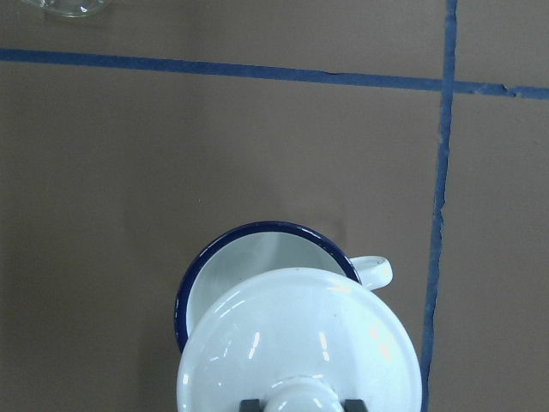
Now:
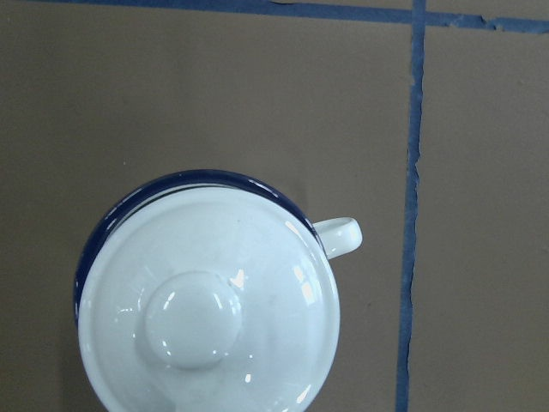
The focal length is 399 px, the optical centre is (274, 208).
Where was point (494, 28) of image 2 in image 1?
[514, 95]
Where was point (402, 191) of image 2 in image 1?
[428, 232]
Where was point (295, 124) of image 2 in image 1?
[339, 172]
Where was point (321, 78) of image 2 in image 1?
[362, 135]
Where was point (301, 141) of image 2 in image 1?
[343, 187]
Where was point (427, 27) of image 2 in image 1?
[455, 93]
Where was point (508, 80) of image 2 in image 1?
[525, 140]
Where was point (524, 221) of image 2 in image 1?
[536, 262]
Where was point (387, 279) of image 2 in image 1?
[412, 307]
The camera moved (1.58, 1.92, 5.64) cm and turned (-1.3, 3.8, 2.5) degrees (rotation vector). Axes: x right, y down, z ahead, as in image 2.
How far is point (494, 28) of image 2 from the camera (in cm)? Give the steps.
Match in image 1: (514, 95)
Lens distortion: small
With the camera's turn undone = (514, 95) rotated by (1.3, -3.8, -2.5) degrees = (476, 80)
Parallax in y = 80 - 28 = 52 px
Pixels from centre = 80 - 208 = -128 px
Depth = (focal length * move down - pixels from centre * move ahead) / parallax = (399 * 1.92 - (-128) * 5.64) / 52 = (766.08 - (-721.92)) / 52 = 1488 / 52 = 28.6 cm
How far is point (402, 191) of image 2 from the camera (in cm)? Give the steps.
Match in image 1: (428, 232)
Lens distortion: small
With the camera's turn undone = (428, 232) rotated by (1.3, -3.8, -2.5) degrees = (399, 216)
Parallax in y = 216 - 191 = 25 px
Pixels from centre = 216 - 208 = 8 px
Depth = (focal length * move down - pixels from centre * move ahead) / parallax = (399 * 1.92 - 8 * 5.64) / 25 = (766.08 - 45.12) / 25 = 720.96 / 25 = 28.8 cm
